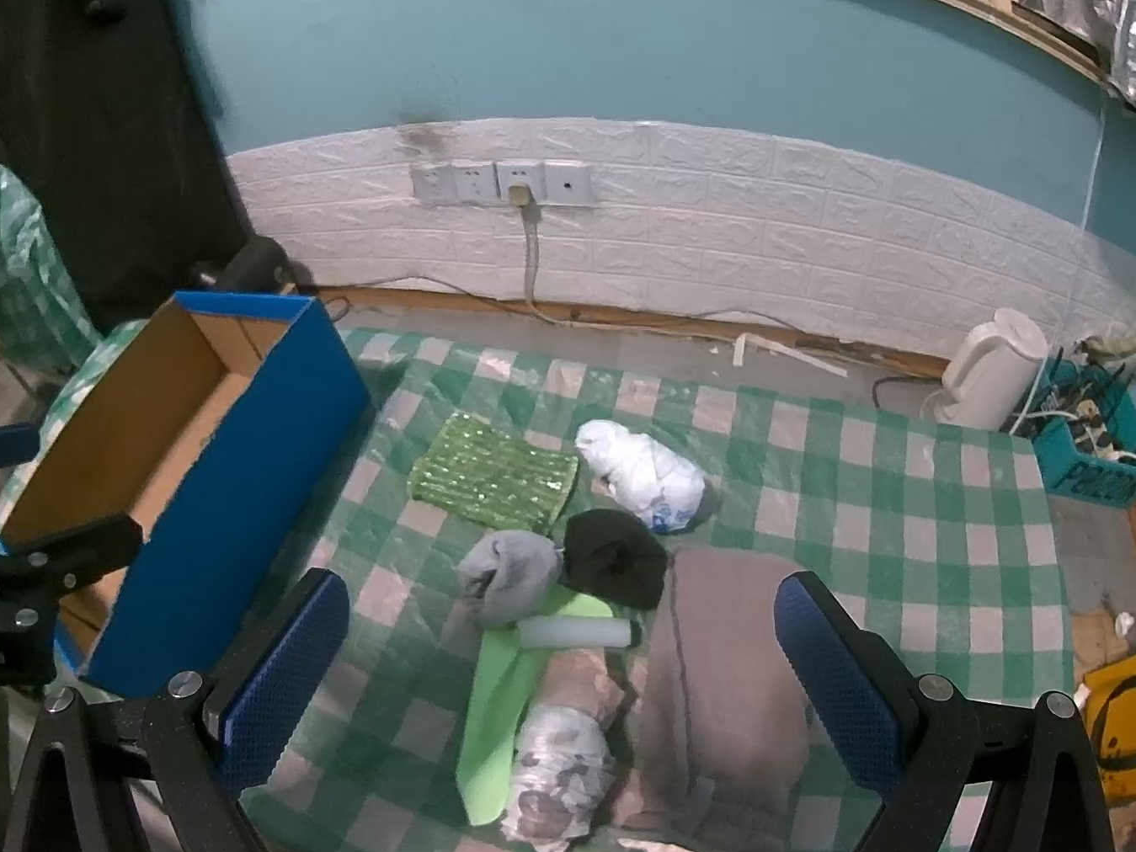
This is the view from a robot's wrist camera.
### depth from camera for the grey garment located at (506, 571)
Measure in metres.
Maybe 0.274 m.

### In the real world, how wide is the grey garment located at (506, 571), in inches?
Something like 1.9 in.

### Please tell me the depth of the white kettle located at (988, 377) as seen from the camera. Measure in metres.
0.640 m.

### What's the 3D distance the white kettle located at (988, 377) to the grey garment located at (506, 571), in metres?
That's roughly 0.835 m.

